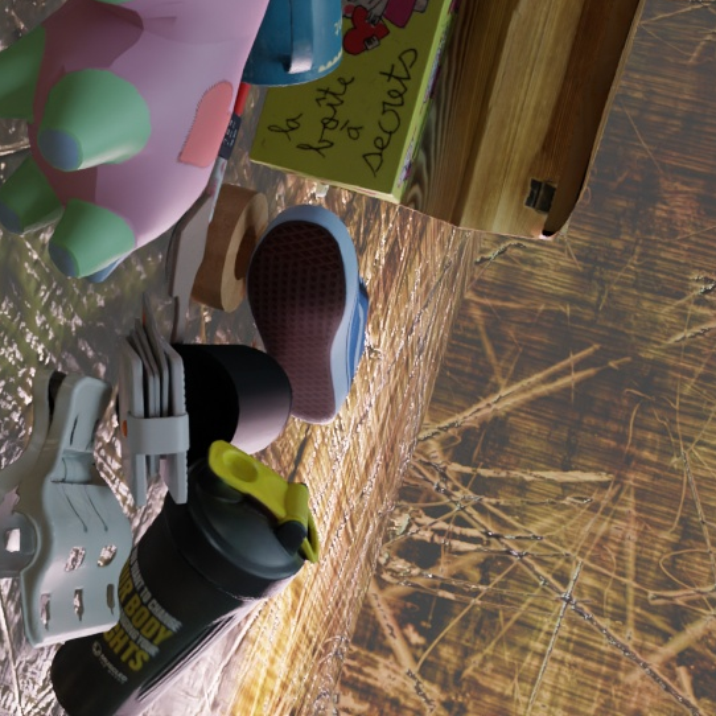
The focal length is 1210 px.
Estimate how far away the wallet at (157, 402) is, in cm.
73.5
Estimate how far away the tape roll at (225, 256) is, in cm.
91.1
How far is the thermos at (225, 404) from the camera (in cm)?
89.1
